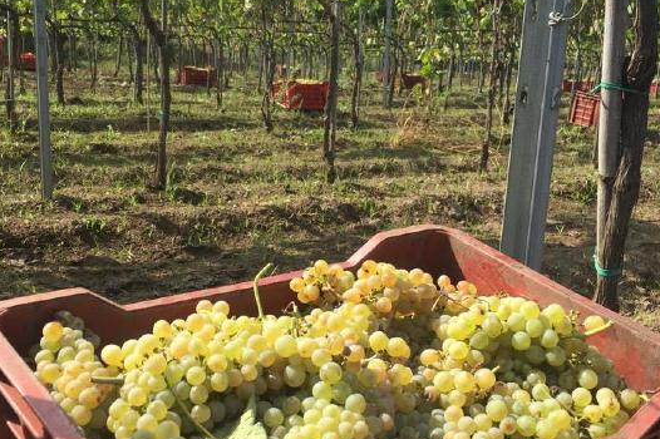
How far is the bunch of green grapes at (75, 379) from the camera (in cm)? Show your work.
Endpoints: (43, 327), (107, 408)
Actual size ≈ 21.6 cm
Apparent size = √((107 - 43)² + (408 - 327)²) = 103 px
Focal length ≈ 730 px
Distance from the camera = focal length · actual size / apparent size = 730 · 21.6 / 103 = 153.1 cm
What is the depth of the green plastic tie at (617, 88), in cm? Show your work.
Endpoints: (590, 88), (650, 86)
Actual size ≈ 21.2 cm
Apparent size = √((650 - 590)² + (88 - 86)²) = 60 px
Distance from the camera = focal length · actual size / apparent size = 730 · 21.2 / 60 = 257.9 cm
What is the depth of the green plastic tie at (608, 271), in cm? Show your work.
Endpoints: (593, 255), (620, 275)
Actual size ≈ 12.8 cm
Apparent size = √((620 - 593)² + (275 - 255)²) = 34 px
Distance from the camera = focal length · actual size / apparent size = 730 · 12.8 / 34 = 274.8 cm
